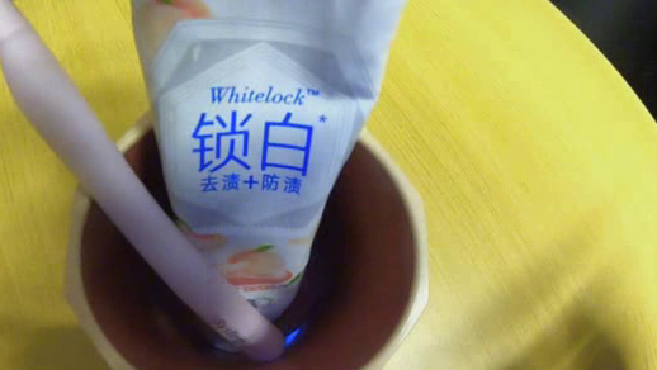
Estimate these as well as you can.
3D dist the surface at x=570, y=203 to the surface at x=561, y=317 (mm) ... 104
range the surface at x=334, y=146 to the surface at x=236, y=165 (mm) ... 18
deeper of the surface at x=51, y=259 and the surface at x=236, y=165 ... surface at x=51, y=259
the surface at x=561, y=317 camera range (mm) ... 237
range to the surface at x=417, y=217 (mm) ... 89
